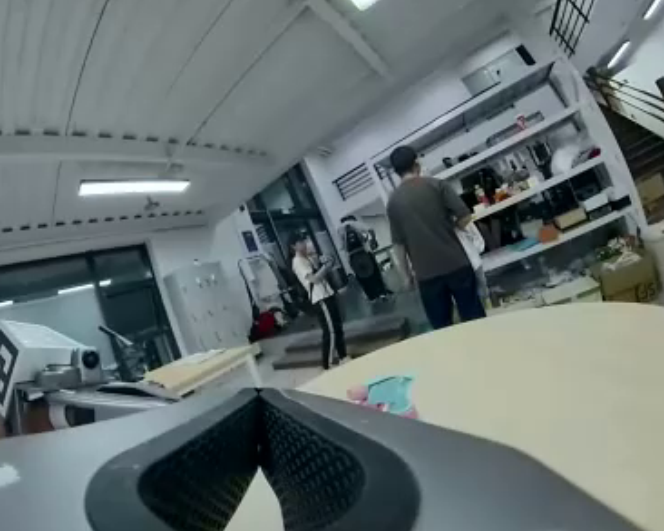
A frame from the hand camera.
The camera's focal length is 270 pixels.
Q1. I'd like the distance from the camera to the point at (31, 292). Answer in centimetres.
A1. About 220.4 cm from the camera.

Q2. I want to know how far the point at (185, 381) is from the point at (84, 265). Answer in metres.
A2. Straight line: 3.184 m.

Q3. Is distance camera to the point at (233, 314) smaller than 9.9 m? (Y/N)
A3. Y.

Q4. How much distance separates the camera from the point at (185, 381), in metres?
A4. Approximately 1.323 m.

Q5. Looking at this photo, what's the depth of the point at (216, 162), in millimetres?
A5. I'd estimate 2762 mm.

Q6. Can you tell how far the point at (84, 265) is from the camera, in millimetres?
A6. Somewhere near 2893 mm.

